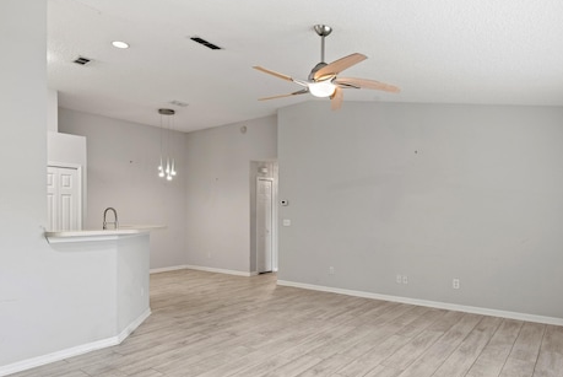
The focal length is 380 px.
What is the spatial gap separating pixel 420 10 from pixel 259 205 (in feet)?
19.4

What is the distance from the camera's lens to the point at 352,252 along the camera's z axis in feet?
20.1

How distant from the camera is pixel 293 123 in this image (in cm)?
700

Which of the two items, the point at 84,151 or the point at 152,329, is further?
the point at 84,151

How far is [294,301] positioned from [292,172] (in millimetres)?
2374

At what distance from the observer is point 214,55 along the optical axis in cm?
467

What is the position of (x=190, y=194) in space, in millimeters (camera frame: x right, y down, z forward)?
(-2123, 169, 9239)

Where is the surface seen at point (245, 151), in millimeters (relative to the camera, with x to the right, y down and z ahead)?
(-732, -763, 8282)

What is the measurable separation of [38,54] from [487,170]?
5.18 meters

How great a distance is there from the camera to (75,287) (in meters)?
3.58

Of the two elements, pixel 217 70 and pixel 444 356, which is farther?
pixel 217 70

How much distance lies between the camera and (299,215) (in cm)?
679

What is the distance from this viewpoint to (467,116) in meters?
5.21

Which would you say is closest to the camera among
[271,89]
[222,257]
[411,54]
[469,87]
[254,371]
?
[254,371]

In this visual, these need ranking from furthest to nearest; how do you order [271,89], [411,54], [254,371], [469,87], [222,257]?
[222,257] > [271,89] > [469,87] > [411,54] > [254,371]

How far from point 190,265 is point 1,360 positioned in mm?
6012

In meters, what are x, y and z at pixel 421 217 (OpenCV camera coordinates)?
(2.07, 0.44, 5.50)

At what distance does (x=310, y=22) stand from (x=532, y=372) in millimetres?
3610

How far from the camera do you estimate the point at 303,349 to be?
12.0 ft

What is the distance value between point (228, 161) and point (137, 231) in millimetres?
4466

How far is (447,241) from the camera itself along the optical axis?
207 inches

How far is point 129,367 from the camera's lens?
3245mm

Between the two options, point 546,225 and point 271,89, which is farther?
point 271,89
